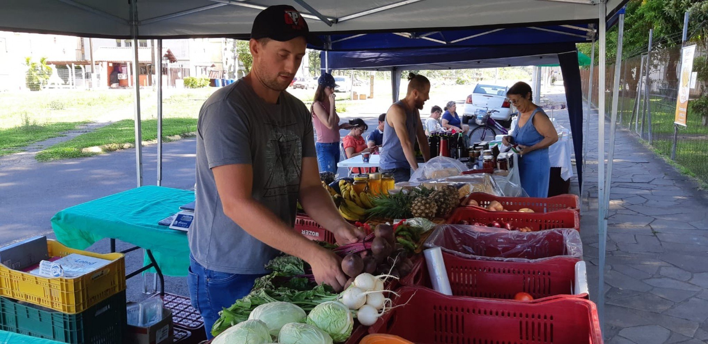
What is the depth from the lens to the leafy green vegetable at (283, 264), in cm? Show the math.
Opposite edges: (266, 265), (305, 272)
Actual size across the view: about 15.4 cm
Apparent size = sqrt((305 - 266)^2 + (272 - 265)^2) = 40 px
Focal length: about 520 px
Depth = focal length * actual size / apparent size = 520 * 15.4 / 40 = 200.2 cm
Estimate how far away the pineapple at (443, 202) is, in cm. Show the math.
Opposite edges: (440, 187), (450, 213)
Actual size across the view: about 18.7 cm
Apparent size = sqrt((450 - 440)^2 + (213 - 187)^2) = 28 px
Depth = focal length * actual size / apparent size = 520 * 18.7 / 28 = 347.3 cm
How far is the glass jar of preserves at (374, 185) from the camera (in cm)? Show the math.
Opposite edges: (375, 172), (374, 195)
Actual size across the view: about 17.5 cm
Apparent size = sqrt((375 - 374)^2 + (195 - 172)^2) = 23 px
Depth = focal length * actual size / apparent size = 520 * 17.5 / 23 = 395.7 cm
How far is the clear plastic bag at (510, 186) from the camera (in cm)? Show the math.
Opposite edges: (490, 175), (526, 196)
Actual size across the view: about 37.7 cm
Apparent size = sqrt((526 - 490)^2 + (196 - 175)^2) = 42 px
Depth = focal length * actual size / apparent size = 520 * 37.7 / 42 = 466.8 cm
